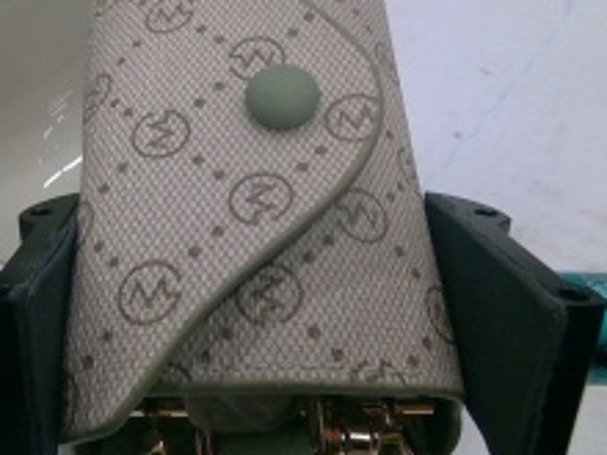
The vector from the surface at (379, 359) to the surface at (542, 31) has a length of 252 millimeters.
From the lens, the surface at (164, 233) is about 71 millimeters away.
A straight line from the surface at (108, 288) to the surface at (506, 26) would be 261 millimeters long.
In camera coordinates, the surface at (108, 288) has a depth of 70 millimeters.
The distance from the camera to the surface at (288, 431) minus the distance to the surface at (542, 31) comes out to -205 millimeters.
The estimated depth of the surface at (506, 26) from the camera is 285 millimeters.
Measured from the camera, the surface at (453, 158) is 245 millimeters away.
